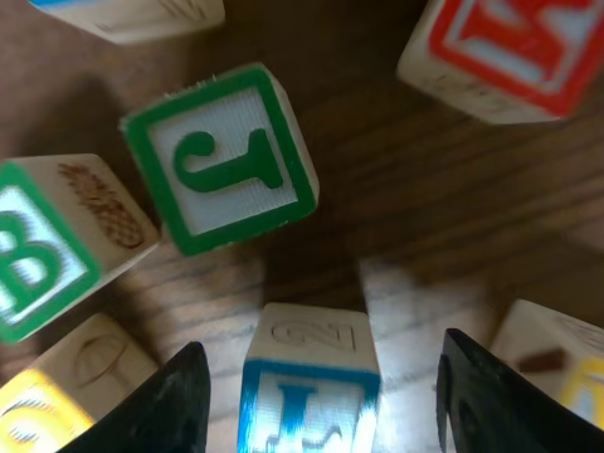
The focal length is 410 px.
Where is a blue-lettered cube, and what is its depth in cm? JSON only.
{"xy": [311, 369], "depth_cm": 8.6}
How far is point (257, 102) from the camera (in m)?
0.076
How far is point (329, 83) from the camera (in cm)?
10.4
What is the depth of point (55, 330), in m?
0.119
